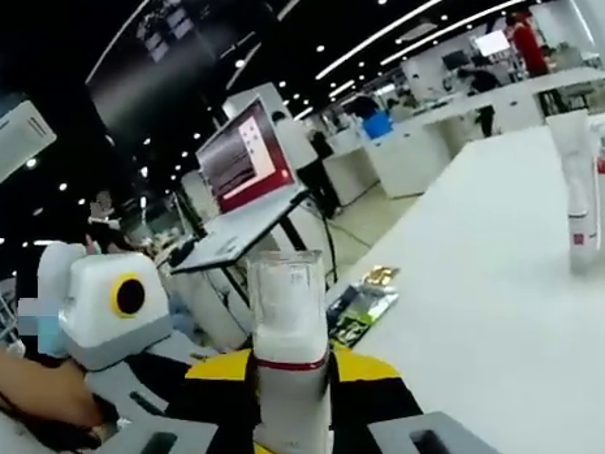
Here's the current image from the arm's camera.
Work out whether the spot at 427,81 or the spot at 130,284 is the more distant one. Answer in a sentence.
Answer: Of the spot at 427,81 and the spot at 130,284, the camera is farther from the spot at 427,81.
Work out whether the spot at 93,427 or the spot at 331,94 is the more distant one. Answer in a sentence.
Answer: Of the spot at 93,427 and the spot at 331,94, the camera is farther from the spot at 331,94.
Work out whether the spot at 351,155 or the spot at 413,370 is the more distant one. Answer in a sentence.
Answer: Of the spot at 351,155 and the spot at 413,370, the camera is farther from the spot at 351,155.
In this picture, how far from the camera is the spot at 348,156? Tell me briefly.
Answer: The spot at 348,156 sits 3.9 meters from the camera.
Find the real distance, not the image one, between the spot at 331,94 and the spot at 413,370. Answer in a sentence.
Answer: The spot at 413,370 lies at a distance from the spot at 331,94 of about 5.8 meters.
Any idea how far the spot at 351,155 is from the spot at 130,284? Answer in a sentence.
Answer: The distance from the spot at 351,155 to the spot at 130,284 is 4.0 meters.
